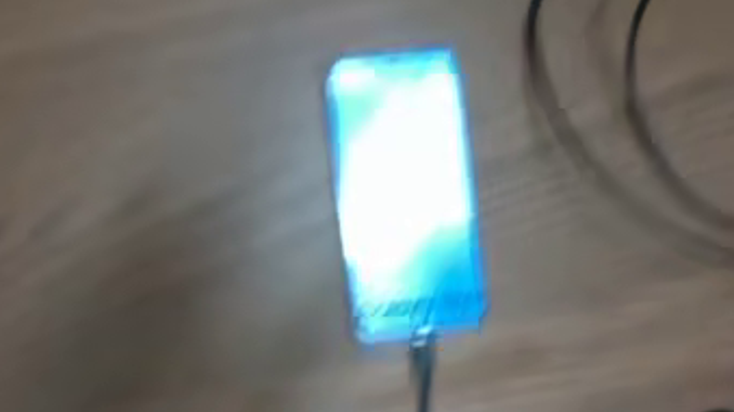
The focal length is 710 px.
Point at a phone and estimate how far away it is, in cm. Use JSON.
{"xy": [395, 92], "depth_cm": 40.3}
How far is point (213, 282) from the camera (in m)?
0.401
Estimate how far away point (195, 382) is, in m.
0.398
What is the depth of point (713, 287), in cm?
41.9
